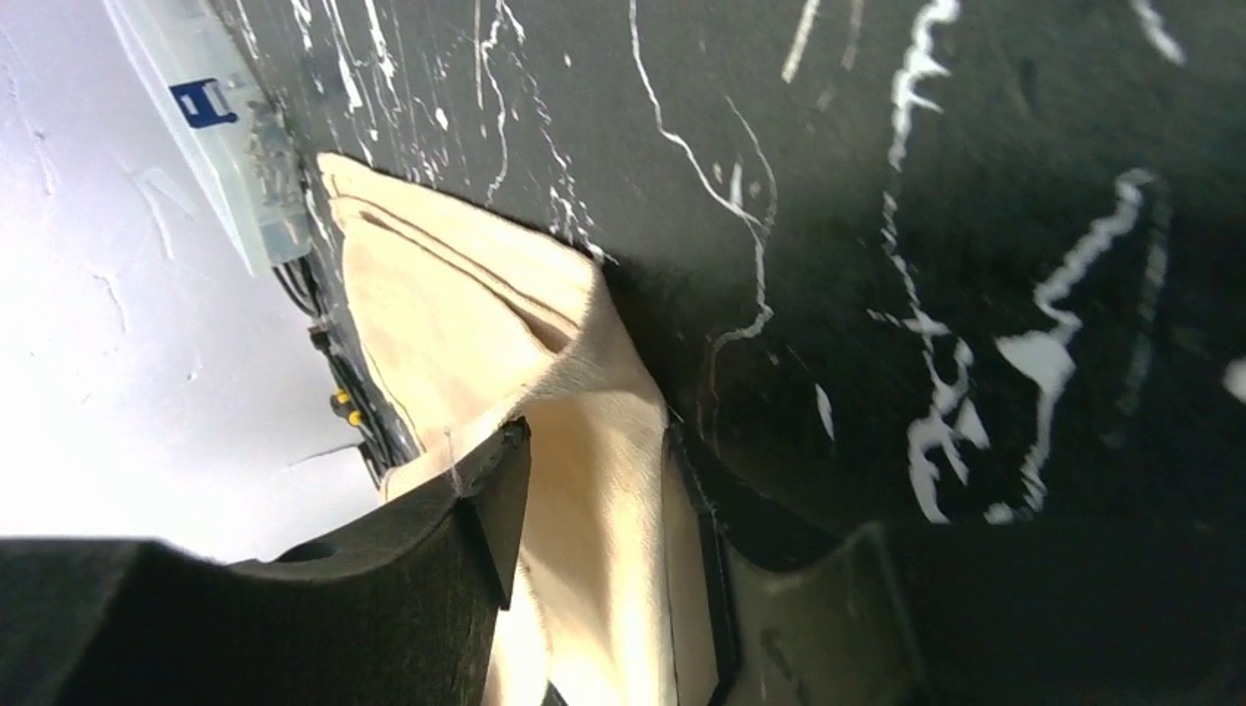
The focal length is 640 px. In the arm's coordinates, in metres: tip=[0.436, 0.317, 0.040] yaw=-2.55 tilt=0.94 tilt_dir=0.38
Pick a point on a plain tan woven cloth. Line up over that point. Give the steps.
Plain tan woven cloth: pixel (495, 339)
Spot straight below the gripper: (631, 412)
Error right in the image ≈ -0.077 m
Error up in the image ≈ -0.027 m (as if seen from straight overhead; perspective puts the point's pixel above the landing spot)
Image right, in the arm's axes = (cos(yaw), sin(yaw)) = (cos(-2.55), sin(-2.55)) = (-0.830, -0.558)
Image up, in the arm's axes = (-sin(yaw), cos(yaw)) = (0.558, -0.830)
Move = error right * image right + error up * image up = -0.077 * (-0.830, -0.558) + (-0.027) * (0.558, -0.830) = (0.049, 0.065) m
New position = tip + move = (0.436, 0.317) + (0.049, 0.065) = (0.485, 0.382) m
Distance to move = sqrt(0.049^2 + 0.065^2) = 0.081 m
Lined up already (within 0.02 m)? 0.081 >= 0.02, so no
